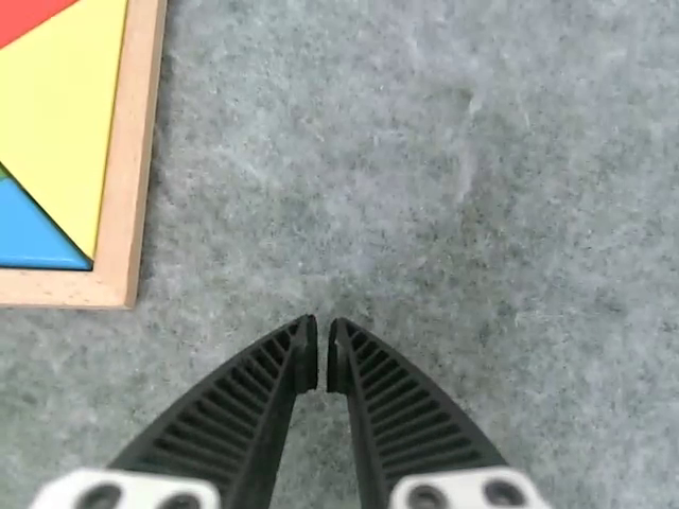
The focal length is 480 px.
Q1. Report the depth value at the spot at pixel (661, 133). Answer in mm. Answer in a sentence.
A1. The depth is 186 mm.

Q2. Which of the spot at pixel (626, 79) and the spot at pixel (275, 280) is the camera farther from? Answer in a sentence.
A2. The spot at pixel (626, 79) is further.

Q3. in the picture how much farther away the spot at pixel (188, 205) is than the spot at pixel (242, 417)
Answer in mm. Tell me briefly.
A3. 62 mm behind.

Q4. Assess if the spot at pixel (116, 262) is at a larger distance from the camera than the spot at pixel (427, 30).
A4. nope

